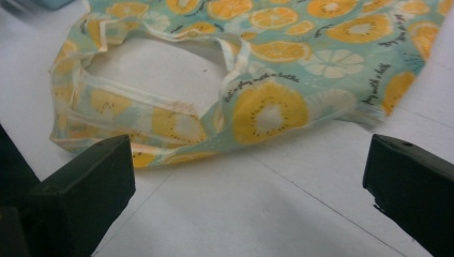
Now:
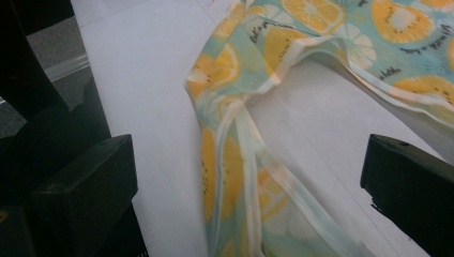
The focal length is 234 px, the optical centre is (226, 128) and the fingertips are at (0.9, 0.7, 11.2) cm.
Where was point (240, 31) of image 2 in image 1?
[73, 30]
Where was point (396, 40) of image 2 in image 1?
[183, 12]
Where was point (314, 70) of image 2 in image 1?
[135, 41]
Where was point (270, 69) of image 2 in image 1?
[98, 45]
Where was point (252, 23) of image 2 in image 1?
[79, 23]
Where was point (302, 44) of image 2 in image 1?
[104, 23]
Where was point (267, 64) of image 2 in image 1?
[95, 43]
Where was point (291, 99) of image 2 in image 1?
[120, 60]
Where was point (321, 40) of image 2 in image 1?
[120, 19]
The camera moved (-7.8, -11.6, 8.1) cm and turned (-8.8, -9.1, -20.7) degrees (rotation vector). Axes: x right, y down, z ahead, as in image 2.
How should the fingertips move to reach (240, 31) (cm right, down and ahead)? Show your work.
In image 1: (73, 30)
Lens distortion: small
Corrected for the turn = (73, 30) rotated by (8.8, 9.1, 20.7) degrees = (159, -49)
Parallax in x = 159 - 240 = -81 px
Pixels from centre = 159 - 226 = -67 px
Depth = (focal length × move right - pixels from centre × move ahead) / parallax = (234 × (-7.8) - (-67) × 8.1) / (-81) = (-1825.2 - (-542.7)) / (-81) = -1282.5 / (-81) = 15.8 cm
Right of the camera = (x - centre x) × depth / focal length = (240 - 226) × 15.8 / 234 = 0.9 cm
Down from the camera = (y - centre y) × depth / focal length = (31 - 128) × 15.8 / 234 = -6.5 cm
Offset = (right, down, depth) - fingertips = (0.9, -6.5, 15.8) - (0.9, 0.7, 11.2) = (0.0, -7.2, 4.6) cm
Between the fingers? no
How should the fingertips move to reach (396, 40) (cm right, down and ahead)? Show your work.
In image 1: (183, 12)
Lens distortion: small
Corrected for the turn = (183, 12) rotated by (8.8, 9.1, 20.7) degrees = (272, -38)
Parallax in x = 272 - 396 = -124 px
Pixels from centre = 272 - 226 = 46 px
Depth = (focal length × move right - pixels from centre × move ahead) / parallax = (234 × (-7.8) - 46 × 8.1) / (-124) = (-1825.2 - 372.6) / (-124) = -2197.8 / (-124) = 17.7 cm
Right of the camera ≈ 13.1 cm
Down from the camera ≈ -6.8 cm
Offset = (right, down, depth) - fingertips = (13.1, -6.8, 17.7) - (0.9, 0.7, 11.2) = (12.2, -7.5, 6.5) cm
Between the fingers? no
